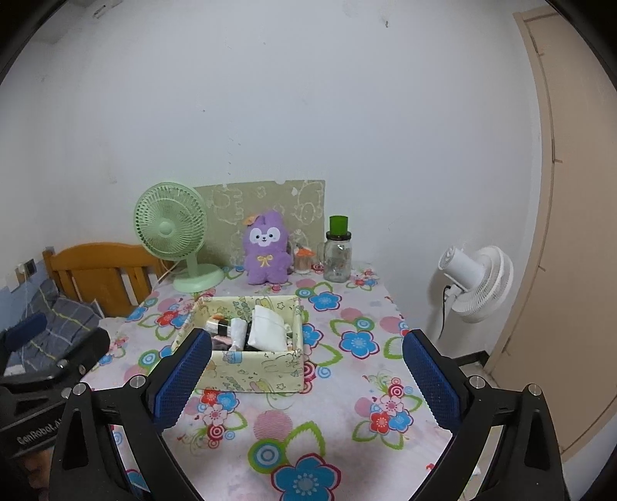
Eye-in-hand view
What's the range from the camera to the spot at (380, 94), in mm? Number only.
590

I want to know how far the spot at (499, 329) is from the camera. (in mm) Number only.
1010

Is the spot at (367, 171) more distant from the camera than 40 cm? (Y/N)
Y

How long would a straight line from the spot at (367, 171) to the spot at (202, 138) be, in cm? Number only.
54.2

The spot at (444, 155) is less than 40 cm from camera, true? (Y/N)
N

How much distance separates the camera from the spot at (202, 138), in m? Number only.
0.631

